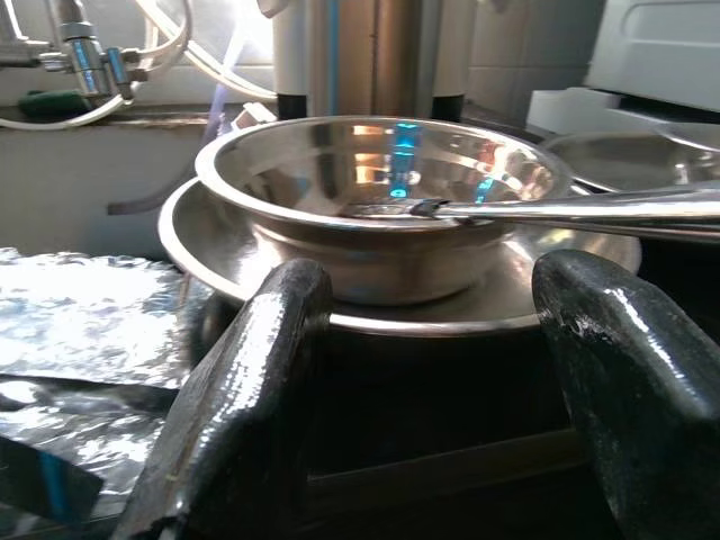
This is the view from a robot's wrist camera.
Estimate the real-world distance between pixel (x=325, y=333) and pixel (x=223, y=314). roughly 3.2 inches
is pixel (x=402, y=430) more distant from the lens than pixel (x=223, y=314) nope
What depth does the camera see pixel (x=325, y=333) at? Roughly 3.6 inches from the viewpoint.
